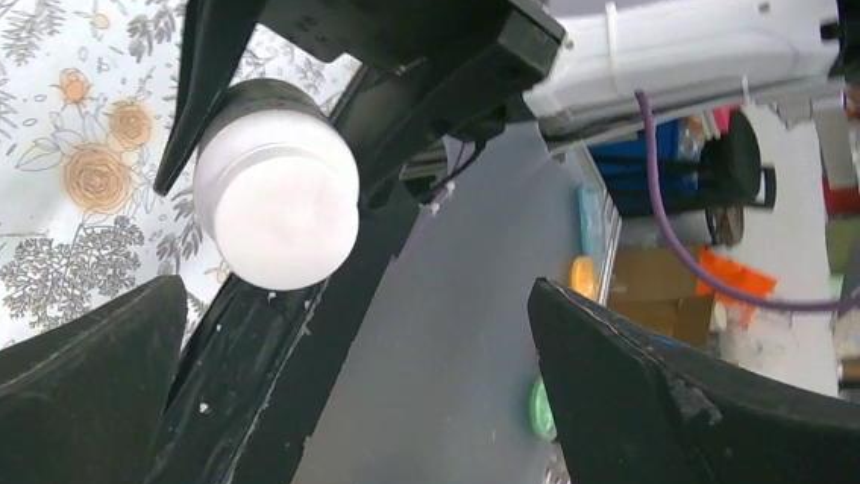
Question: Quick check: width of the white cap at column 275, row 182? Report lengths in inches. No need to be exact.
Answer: 2 inches.

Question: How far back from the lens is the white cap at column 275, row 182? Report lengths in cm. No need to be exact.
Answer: 15 centimetres.

